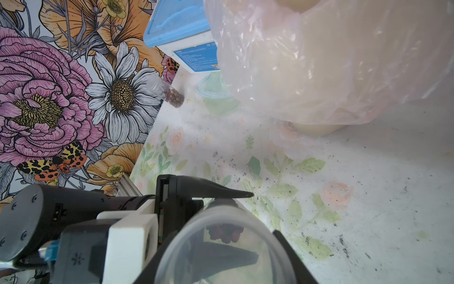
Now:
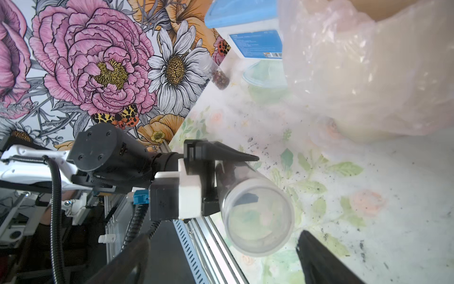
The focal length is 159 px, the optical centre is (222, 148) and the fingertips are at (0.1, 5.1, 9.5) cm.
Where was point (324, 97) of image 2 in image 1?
[270, 102]
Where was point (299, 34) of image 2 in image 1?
[228, 37]
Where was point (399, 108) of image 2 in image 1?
[343, 101]
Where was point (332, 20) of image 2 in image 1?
[257, 15]
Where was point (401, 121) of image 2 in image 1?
[348, 112]
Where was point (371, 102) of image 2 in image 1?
[317, 100]
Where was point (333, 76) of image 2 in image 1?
[273, 79]
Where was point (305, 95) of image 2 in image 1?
[252, 103]
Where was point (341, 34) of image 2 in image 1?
[269, 30]
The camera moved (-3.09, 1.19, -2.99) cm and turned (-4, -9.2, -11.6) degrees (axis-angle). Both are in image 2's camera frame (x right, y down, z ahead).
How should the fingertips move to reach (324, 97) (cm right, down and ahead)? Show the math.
In image 1: (270, 102)
Lens distortion: small
Without the rotation = (270, 102) rotated by (4, 9.2, 11.6) degrees = (311, 100)
Disparity in x = 311 - 324 = -13 px
Pixels from centre = 311 - 222 = 89 px
Depth = (focal length * move right - pixels from centre * move ahead) / disparity = (159 * (-3.09) - 89 * (-2.99)) / (-13) = (-491.31 - (-266.11)) / (-13) = -225.2 / (-13) = 17.3 cm
Right of the camera ≈ 11.0 cm
Down from the camera ≈ -5.2 cm
From the fingertips = (right, down, depth) - fingertips = (11.0, -5.2, 17.3) - (0.1, 5.1, 9.5) = (10.9, -10.3, 7.8) cm
Between the fingers? no
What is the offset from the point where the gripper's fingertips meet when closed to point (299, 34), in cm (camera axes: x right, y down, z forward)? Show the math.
In image 1: (228, 37)
Lens distortion: small, but non-square pixels can throw off triangulation
Estimated depth ≈ 15.6 cm
Right of the camera ≈ 7.6 cm
Down from the camera ≈ -10.4 cm
From the fingertips = (right, down, depth) - fingertips = (7.6, -10.4, 15.6) - (0.1, 5.1, 9.5) = (7.5, -15.5, 6.1) cm
Between the fingers? no
